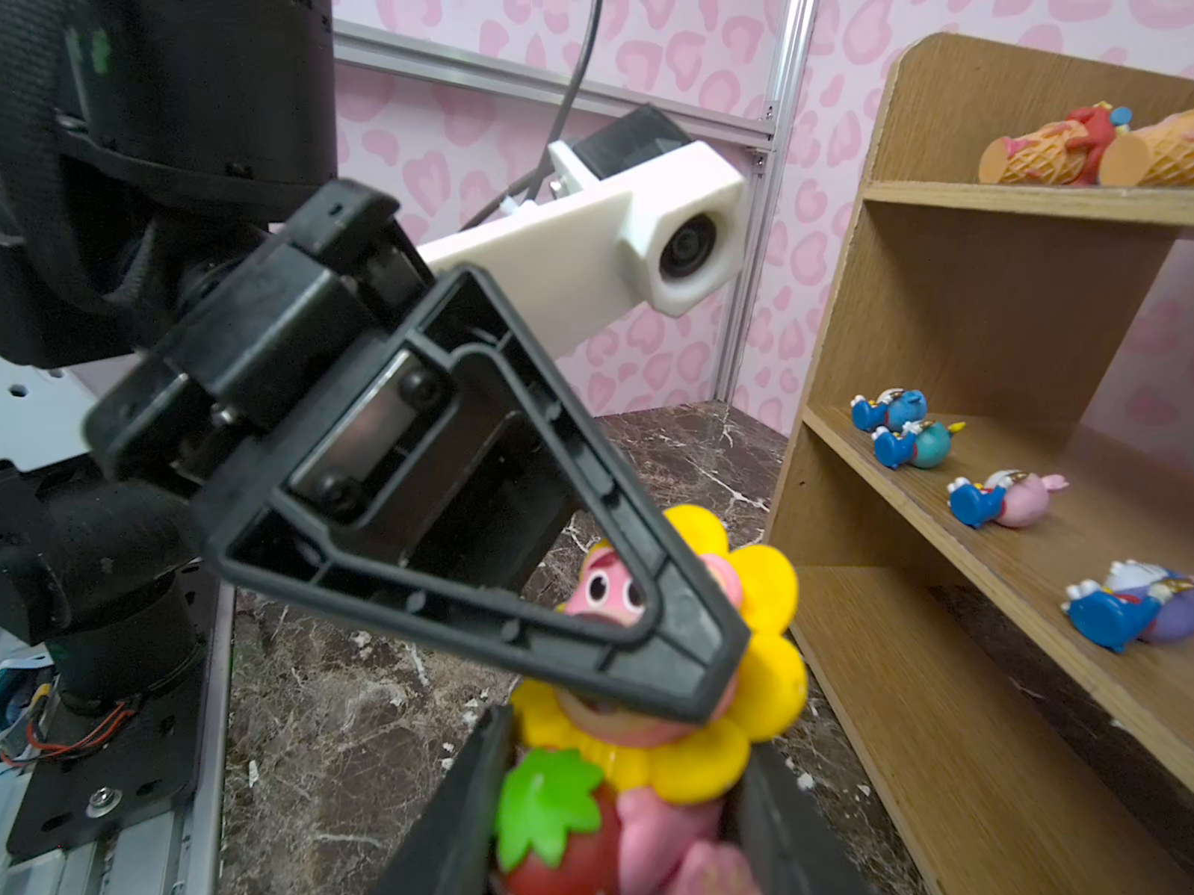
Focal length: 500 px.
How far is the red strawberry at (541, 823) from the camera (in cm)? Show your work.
Physical size ≈ 1.7 cm
Endpoints: (496, 823), (619, 823)
Size in the image = 619 - 496 = 123 px
Distance = focal length × physical size / size in the image = 500 × 1.7 / 123 = 6.9 cm
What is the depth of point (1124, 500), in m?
0.313
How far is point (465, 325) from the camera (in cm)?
9.8
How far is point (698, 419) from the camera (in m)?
0.811
